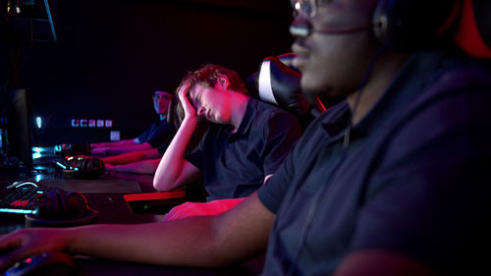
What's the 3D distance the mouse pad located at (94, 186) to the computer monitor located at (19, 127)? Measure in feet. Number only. 1.4
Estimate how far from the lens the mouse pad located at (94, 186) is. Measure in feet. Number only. 6.5
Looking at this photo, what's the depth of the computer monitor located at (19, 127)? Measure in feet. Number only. 6.8
